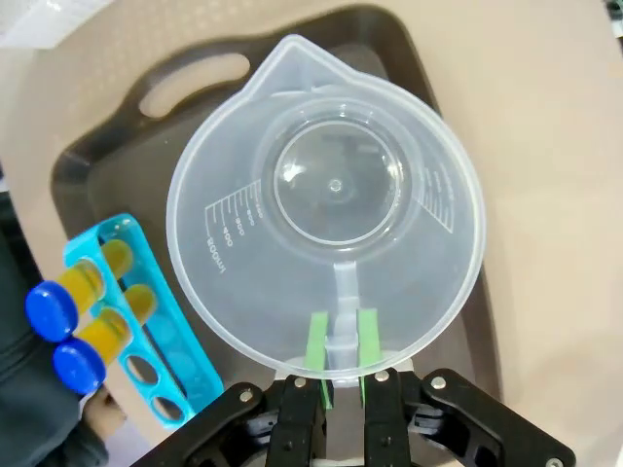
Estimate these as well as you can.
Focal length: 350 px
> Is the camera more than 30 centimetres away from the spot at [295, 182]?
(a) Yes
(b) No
b
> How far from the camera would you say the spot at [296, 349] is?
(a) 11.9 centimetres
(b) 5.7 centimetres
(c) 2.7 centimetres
a
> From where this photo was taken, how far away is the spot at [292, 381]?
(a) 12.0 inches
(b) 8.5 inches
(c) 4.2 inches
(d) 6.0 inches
c
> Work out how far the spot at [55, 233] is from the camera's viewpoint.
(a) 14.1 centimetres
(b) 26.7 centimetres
b
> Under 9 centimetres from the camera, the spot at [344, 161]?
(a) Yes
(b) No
b
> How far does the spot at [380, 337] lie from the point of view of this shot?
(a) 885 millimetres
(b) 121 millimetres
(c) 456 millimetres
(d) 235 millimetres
b
